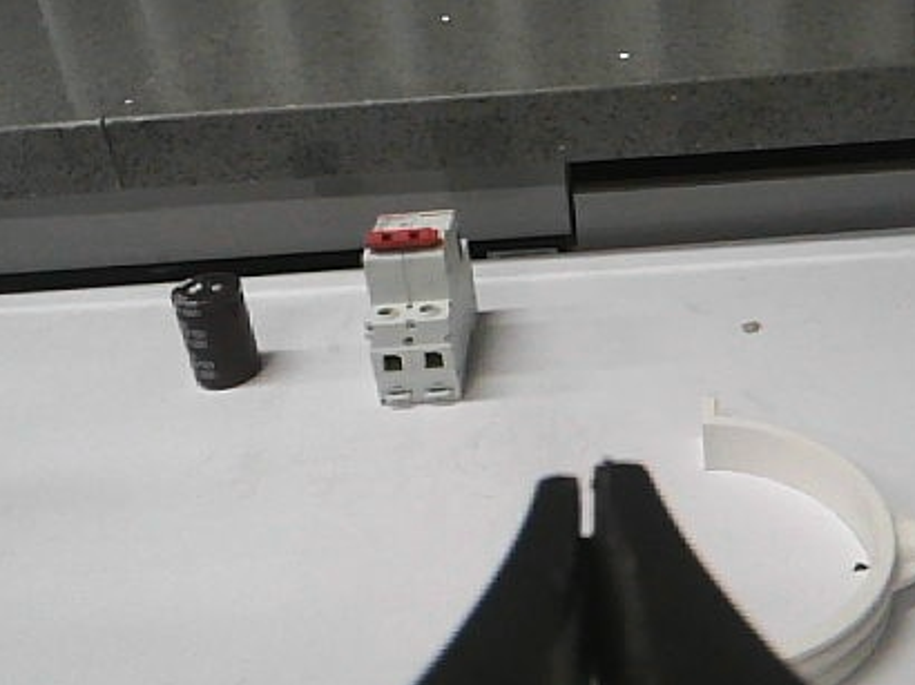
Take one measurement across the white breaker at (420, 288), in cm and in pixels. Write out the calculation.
Real size ≈ 8.3 cm
Endpoints: (420, 213), (420, 402)
Apparent size = 402 − 213 = 189 px
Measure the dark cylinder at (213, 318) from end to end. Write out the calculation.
Real size ≈ 5.3 cm
Endpoints: (202, 274), (230, 387)
Apparent size = √((230 − 202)² + (387 − 274)²) = 116 px
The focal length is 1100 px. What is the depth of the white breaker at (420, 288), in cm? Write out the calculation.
Distance from the camera = focal length × real size ÷ apparent size = 1100 × 8.3 ÷ 189 = 48.3 cm
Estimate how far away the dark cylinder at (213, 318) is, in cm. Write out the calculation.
Distance from the camera = focal length × real size ÷ apparent size = 1100 × 5.3 ÷ 116 = 50.3 cm
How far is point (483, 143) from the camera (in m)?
0.55
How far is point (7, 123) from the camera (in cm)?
56.1
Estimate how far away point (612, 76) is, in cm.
55.0
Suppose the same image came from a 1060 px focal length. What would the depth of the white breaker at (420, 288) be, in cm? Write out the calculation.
Distance from the camera = focal length × real size ÷ apparent size = 1060 × 8.3 ÷ 189 = 46.6 cm
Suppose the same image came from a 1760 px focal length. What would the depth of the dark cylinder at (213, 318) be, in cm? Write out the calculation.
Distance from the camera = focal length × real size ÷ apparent size = 1760 × 5.3 ÷ 116 = 80.4 cm
